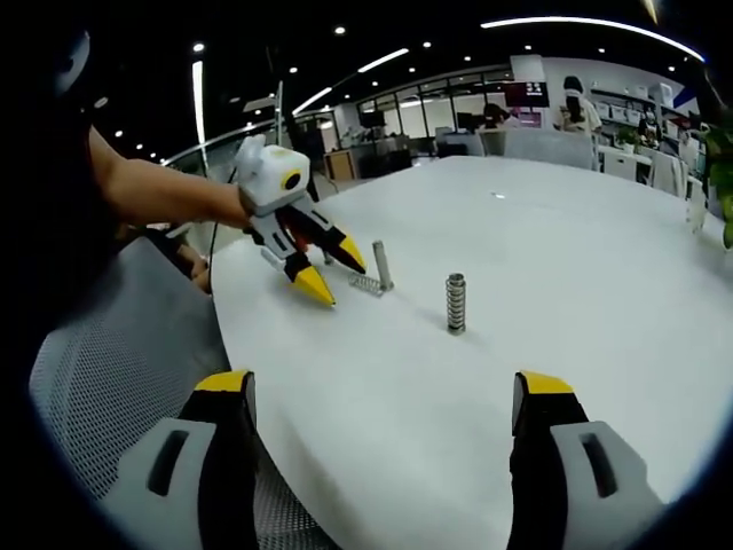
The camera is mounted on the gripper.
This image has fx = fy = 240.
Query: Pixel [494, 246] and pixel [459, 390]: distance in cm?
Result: 22.4 centimetres.
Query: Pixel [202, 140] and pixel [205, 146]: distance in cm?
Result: 17.7 centimetres.
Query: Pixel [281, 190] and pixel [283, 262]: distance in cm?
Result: 7.7 centimetres.
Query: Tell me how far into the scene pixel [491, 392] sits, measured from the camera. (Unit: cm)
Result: 14.5 centimetres.
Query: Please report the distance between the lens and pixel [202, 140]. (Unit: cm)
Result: 382.7 centimetres.
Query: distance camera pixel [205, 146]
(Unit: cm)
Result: 394.9 centimetres.
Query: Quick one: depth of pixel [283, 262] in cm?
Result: 24.2 centimetres.
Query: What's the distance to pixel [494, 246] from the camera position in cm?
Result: 31.2 centimetres.
